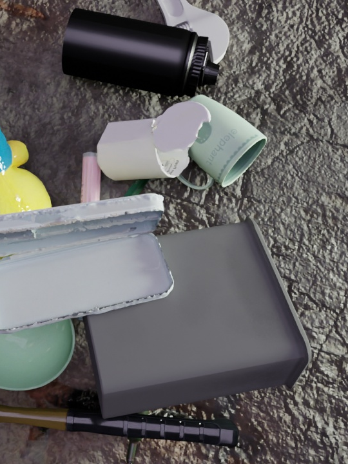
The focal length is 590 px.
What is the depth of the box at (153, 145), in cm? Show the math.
Edges: (96, 151), (211, 118)
Physical span across the line of sight ≈ 14.6 cm
Span in pixels = sqrt((211 - 96)^2 + (151 - 118)^2) = 120 px
Depth = focal length * physical span / span in pixels = 590 * 14.6 / 120 = 71.8 cm
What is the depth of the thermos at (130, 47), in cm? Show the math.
Edges: (63, 41), (218, 69)
Physical span across the line of sight ≈ 20.8 cm
Span in pixels = sqrt((218 - 63)^2 + (69 - 41)^2) = 158 px
Depth = focal length * physical span / span in pixels = 590 * 20.8 / 158 = 77.7 cm
